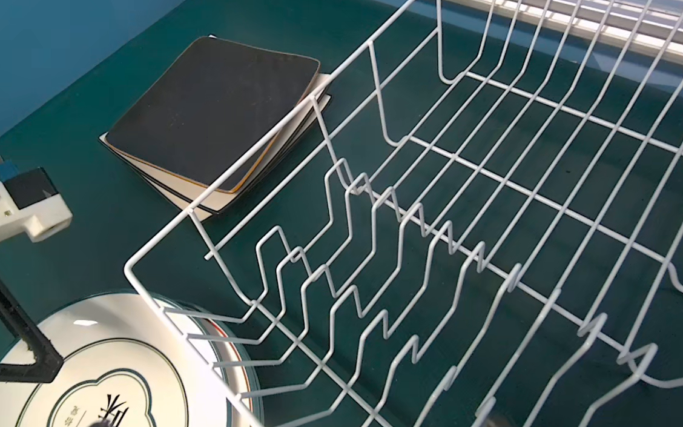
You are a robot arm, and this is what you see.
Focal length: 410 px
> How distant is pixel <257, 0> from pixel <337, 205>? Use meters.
About 0.428 meters apart.
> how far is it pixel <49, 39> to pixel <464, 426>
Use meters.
approx 0.740 meters
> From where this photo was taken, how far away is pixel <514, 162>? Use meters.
I'd say 0.409 meters.
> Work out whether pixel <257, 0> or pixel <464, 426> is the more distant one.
pixel <257, 0>
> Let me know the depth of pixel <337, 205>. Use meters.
I'd say 0.413 meters.
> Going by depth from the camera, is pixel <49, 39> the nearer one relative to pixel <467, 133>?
nope
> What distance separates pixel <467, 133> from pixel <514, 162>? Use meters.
Roughly 0.054 meters in a straight line.
